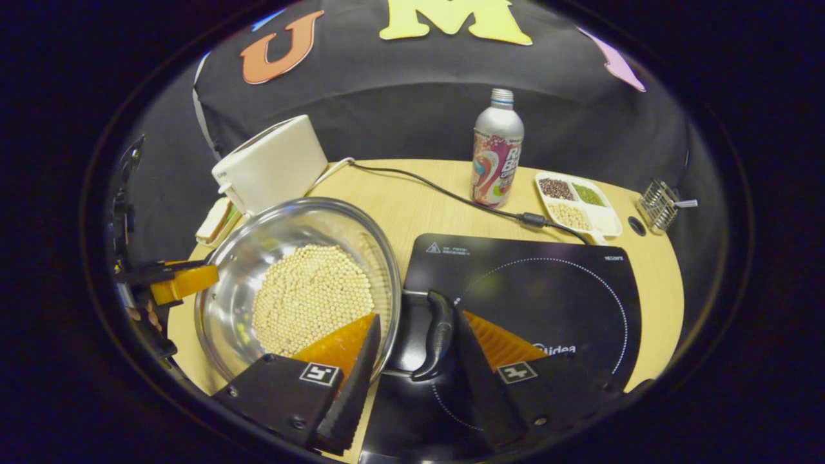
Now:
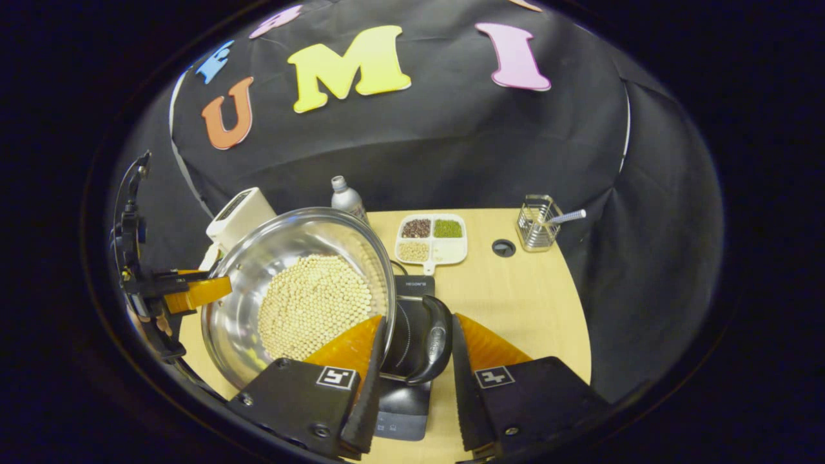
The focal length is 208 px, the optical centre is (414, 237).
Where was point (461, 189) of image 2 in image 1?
[569, 158]
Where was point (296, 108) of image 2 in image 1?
[383, 34]
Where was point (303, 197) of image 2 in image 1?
[366, 137]
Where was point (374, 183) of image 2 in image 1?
hidden
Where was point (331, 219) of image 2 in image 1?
moved
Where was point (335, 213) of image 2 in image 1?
moved
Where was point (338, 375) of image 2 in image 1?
on the gripper
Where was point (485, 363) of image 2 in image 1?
on the gripper
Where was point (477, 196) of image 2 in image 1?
[581, 170]
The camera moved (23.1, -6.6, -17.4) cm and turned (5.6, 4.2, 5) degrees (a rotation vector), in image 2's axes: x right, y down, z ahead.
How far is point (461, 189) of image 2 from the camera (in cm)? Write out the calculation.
In image 1: (569, 158)
Lens distortion: too large to triangulate
Estimated depth ~ 65.5 cm
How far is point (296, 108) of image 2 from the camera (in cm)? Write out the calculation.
In image 1: (383, 34)
Lens distortion: too large to triangulate
Estimated depth ~ 45.2 cm
